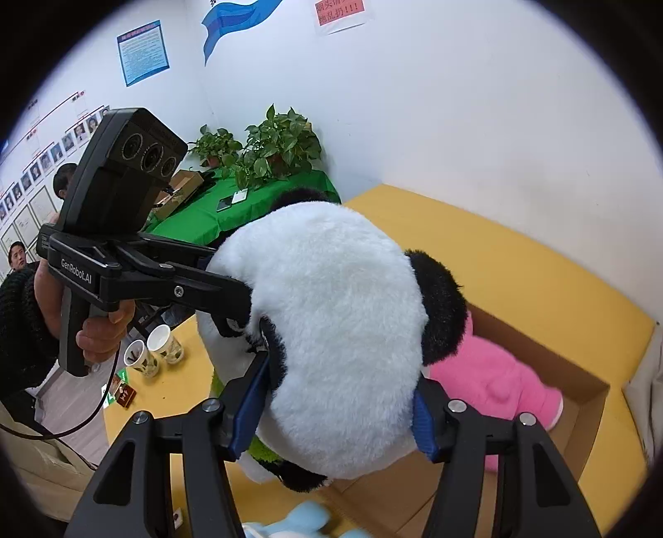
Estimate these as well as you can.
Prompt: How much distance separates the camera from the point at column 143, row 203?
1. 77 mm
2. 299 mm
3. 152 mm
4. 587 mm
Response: 3

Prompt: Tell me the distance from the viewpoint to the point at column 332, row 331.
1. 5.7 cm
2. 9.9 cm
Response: 2

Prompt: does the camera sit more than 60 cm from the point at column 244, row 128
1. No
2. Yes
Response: 2

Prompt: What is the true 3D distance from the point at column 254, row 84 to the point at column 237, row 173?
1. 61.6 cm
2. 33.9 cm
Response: 1

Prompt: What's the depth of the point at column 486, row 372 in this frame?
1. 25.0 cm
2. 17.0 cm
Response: 1

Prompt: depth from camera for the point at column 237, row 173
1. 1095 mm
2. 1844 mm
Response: 1

